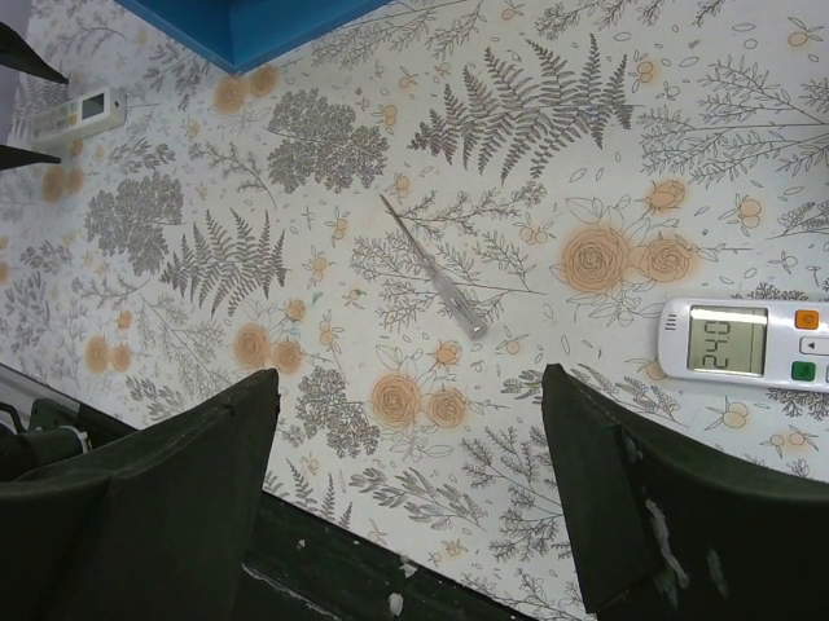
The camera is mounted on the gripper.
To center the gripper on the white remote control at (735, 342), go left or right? Right
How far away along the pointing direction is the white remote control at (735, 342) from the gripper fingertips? Roughly 84 mm
